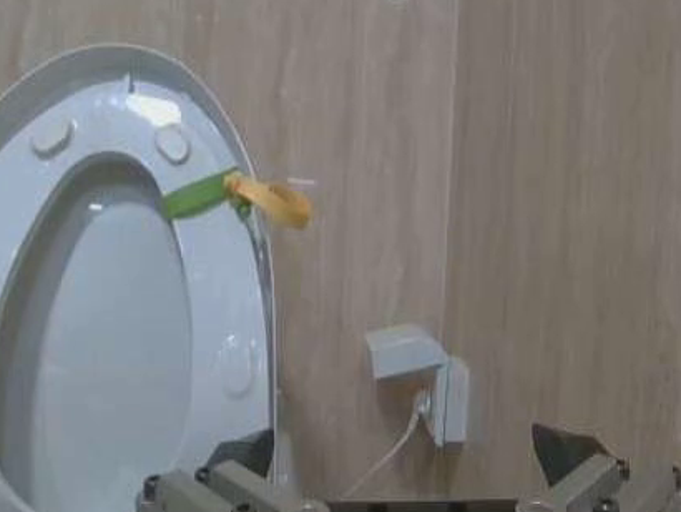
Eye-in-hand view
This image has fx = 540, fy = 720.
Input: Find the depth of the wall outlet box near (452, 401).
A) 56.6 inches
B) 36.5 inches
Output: B) 36.5 inches
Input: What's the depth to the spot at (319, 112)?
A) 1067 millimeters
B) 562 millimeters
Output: A) 1067 millimeters
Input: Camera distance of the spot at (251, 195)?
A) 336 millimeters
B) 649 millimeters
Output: B) 649 millimeters
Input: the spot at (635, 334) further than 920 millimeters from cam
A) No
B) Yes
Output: A) No
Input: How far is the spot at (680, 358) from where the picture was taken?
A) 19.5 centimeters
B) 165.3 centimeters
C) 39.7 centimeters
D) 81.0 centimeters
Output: C) 39.7 centimeters
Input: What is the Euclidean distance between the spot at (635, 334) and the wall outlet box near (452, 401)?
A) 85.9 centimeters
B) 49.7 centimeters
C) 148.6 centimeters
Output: B) 49.7 centimeters
